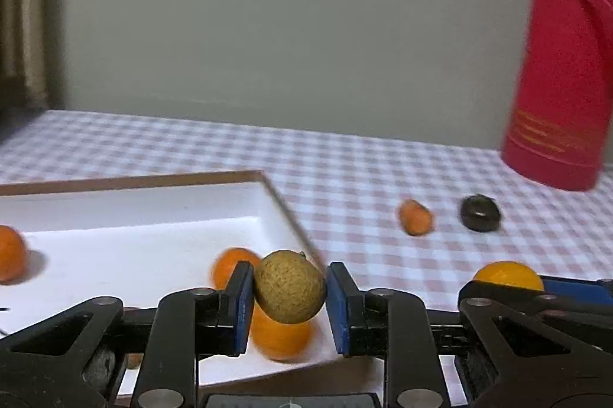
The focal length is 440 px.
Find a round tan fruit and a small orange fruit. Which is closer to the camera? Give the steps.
Round tan fruit: pixel (289, 284), depth ≈ 13.4 cm
Small orange fruit: pixel (413, 217), depth ≈ 37.5 cm
Compare the depths: 13.4 < 37.5
Closer: round tan fruit
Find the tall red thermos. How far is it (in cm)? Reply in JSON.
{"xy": [581, 48], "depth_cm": 43.0}
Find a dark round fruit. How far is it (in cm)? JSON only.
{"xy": [479, 212], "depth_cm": 38.6}
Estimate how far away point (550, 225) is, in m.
0.405
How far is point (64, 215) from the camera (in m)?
0.326
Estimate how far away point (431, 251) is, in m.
0.358
